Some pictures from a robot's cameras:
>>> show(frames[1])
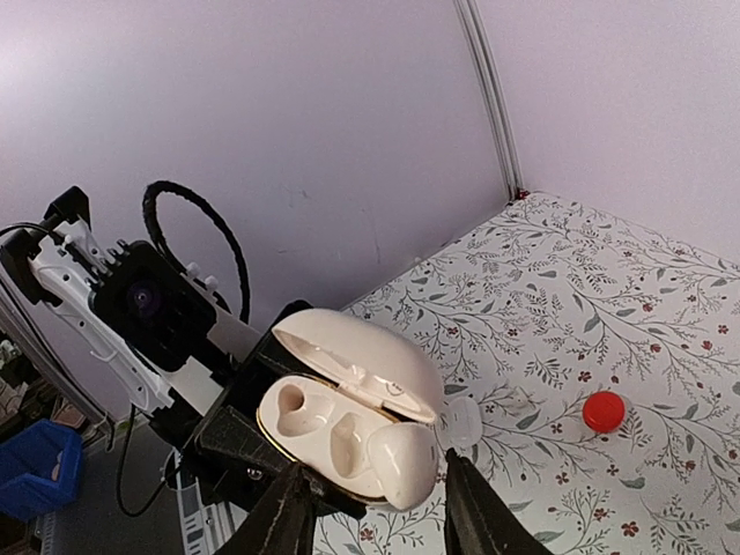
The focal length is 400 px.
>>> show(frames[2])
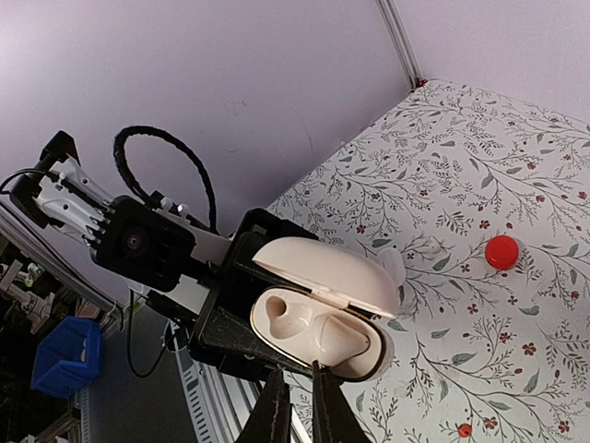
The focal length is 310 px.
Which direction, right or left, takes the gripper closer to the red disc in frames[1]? right
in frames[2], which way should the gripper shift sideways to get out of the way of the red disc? left
